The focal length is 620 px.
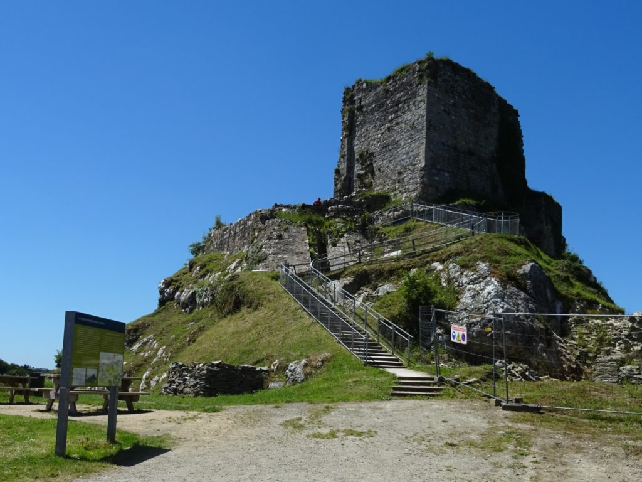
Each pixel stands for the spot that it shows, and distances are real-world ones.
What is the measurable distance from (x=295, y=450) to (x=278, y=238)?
861 inches

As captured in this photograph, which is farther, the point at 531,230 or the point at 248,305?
the point at 531,230

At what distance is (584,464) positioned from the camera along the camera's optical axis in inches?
345

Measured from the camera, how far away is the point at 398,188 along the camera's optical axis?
1337 inches

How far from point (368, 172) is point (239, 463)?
28958 millimetres

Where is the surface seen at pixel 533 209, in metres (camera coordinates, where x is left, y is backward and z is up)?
(-11.92, -34.66, 1.77)

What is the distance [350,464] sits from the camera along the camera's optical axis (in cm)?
891

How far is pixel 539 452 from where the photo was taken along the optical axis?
945 centimetres

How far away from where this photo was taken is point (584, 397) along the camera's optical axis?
13.5 m

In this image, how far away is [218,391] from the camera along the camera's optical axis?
17906 millimetres

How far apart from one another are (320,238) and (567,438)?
865 inches

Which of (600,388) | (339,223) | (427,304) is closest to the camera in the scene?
(600,388)

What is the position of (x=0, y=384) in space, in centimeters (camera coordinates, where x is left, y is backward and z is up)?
(861, -1662, -385)

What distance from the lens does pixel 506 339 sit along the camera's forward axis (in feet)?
62.4

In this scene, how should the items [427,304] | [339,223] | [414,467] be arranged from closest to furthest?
[414,467] → [427,304] → [339,223]

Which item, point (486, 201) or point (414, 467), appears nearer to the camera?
point (414, 467)

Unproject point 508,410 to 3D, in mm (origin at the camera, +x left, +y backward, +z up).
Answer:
(-3868, -12750, -3494)

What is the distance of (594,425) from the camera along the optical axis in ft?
36.6

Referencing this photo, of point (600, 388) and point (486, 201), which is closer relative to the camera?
point (600, 388)

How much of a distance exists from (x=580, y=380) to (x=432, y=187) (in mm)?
16685

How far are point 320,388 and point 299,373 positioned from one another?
7.88 feet

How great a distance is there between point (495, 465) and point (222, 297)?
20.6 m

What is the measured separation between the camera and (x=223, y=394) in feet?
58.7
